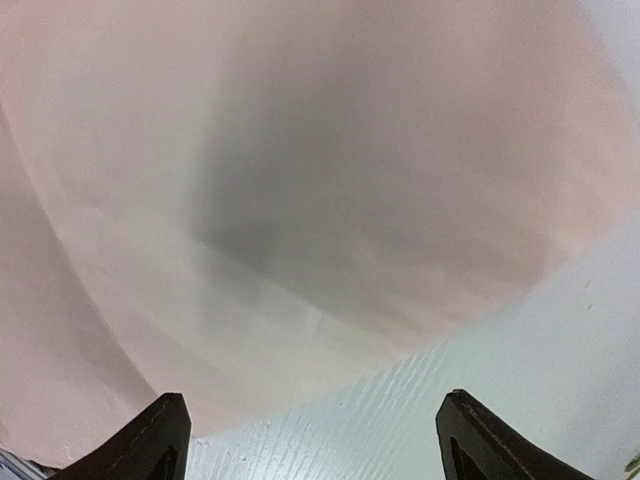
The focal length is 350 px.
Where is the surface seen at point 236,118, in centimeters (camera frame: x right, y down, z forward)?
(-2.9, -4.6, 12.3)

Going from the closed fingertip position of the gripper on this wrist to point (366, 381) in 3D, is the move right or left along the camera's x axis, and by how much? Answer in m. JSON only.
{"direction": "right", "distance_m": 0.022}

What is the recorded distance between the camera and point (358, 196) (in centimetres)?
12.6

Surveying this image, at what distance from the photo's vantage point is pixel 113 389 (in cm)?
16.8

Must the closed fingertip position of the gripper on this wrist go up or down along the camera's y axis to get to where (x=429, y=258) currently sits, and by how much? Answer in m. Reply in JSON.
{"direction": "up", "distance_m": 0.044}

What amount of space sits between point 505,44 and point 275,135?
98 mm

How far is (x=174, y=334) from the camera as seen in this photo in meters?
0.151

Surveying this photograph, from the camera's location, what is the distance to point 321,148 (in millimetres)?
123

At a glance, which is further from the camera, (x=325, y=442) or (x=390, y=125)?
(x=325, y=442)

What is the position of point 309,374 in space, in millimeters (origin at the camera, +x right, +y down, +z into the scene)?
(-1, 61, 149)

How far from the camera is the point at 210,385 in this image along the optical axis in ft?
0.514

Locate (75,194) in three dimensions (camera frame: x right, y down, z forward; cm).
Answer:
(-11.5, -2.2, 13.9)

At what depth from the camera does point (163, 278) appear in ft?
0.471

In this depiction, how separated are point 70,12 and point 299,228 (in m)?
0.159

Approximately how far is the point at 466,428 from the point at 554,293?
8.9 cm

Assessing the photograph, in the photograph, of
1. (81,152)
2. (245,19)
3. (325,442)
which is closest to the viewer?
(245,19)

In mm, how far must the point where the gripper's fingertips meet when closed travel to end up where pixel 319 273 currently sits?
56

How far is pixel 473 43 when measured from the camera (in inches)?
4.19

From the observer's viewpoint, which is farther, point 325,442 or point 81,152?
point 325,442

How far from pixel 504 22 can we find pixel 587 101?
1.92 inches

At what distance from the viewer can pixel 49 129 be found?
0.132 metres

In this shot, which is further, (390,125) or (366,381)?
(366,381)

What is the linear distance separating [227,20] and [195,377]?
162 millimetres

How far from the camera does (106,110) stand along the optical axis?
0.416 feet

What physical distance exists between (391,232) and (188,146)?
0.283 feet

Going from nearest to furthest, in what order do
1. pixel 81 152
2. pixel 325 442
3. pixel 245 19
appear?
pixel 245 19 → pixel 81 152 → pixel 325 442

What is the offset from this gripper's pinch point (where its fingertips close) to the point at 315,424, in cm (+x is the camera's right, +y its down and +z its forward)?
(-0.1, 4.1, 6.3)
